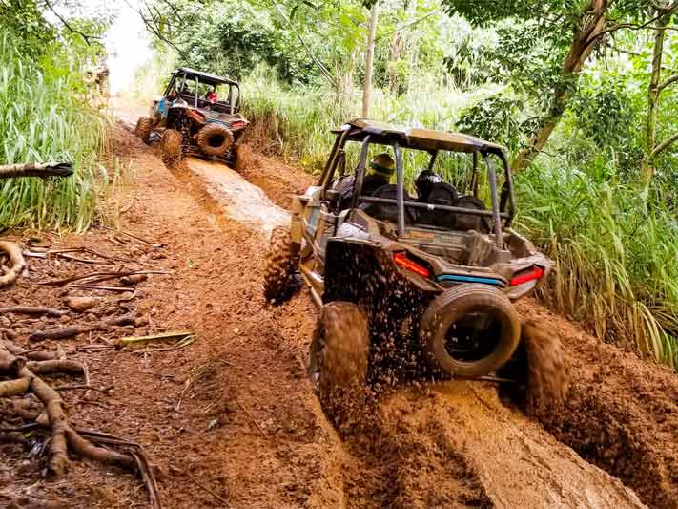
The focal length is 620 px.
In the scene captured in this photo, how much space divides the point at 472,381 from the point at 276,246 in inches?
83.9

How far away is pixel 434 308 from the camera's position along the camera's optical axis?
318 centimetres

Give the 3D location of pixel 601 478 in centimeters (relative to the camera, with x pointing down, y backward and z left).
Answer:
(107, -293, -125)

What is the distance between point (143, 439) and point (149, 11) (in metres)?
3.04

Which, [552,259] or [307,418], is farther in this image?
[552,259]

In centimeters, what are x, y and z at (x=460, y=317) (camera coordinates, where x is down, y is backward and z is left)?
(33, -319, -63)

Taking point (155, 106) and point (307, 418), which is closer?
point (307, 418)

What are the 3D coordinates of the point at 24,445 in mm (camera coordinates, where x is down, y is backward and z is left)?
(794, -2570, 1310)

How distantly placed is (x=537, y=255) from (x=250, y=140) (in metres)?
10.4

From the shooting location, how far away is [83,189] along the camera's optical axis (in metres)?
6.05

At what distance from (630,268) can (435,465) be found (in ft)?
11.1

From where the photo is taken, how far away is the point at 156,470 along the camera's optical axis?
8.55ft

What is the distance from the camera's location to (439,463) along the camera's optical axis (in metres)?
2.95

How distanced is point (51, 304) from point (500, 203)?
3369mm

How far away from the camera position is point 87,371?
352 cm

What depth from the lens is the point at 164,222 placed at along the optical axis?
749 cm

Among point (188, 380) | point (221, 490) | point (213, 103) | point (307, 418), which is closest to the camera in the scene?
point (221, 490)

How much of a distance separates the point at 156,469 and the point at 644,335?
161 inches

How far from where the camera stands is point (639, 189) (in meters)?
6.17

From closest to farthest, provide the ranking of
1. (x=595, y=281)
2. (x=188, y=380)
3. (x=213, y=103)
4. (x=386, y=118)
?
1. (x=188, y=380)
2. (x=595, y=281)
3. (x=386, y=118)
4. (x=213, y=103)

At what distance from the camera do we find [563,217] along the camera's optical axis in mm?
5747

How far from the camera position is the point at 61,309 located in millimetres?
4459

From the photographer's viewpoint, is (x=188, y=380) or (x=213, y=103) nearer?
(x=188, y=380)
